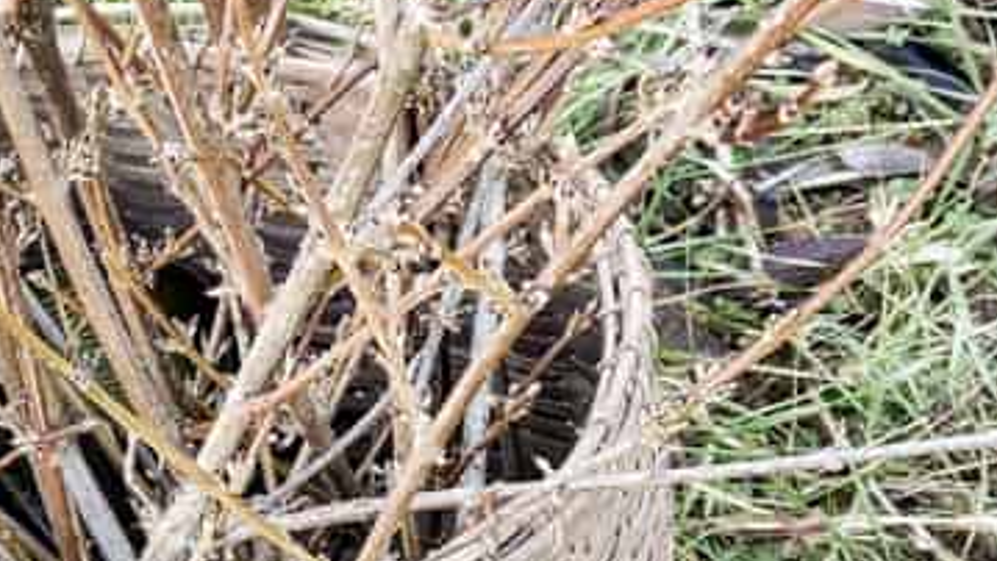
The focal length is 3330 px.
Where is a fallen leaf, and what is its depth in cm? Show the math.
Position in the image: (842, 168)
Edges: (751, 184), (928, 154)
Apparent span = √((928 - 751)² + (184 - 154)²) = 180 px
Actual span ≈ 8.1 cm
Distance from the camera = focal length · actual span / apparent span = 3330 · 8.1 / 180 = 149.8 cm
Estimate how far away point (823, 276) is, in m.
1.478
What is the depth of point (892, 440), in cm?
142.0
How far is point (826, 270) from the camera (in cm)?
148.1
